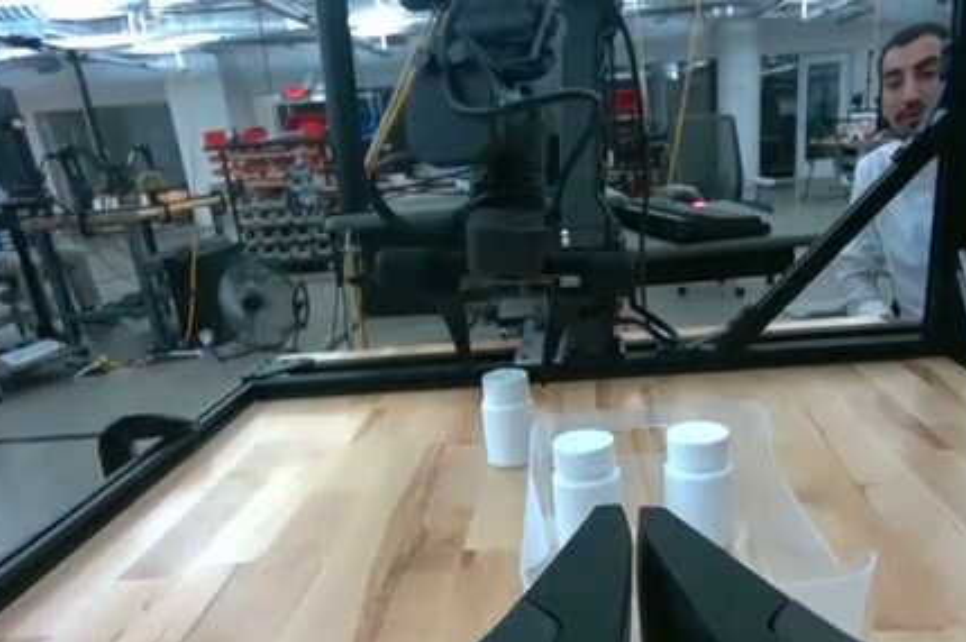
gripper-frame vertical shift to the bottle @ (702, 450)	down: 9.3 cm
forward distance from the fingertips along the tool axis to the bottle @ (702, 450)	25.4 cm
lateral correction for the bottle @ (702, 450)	right: 6.0 cm
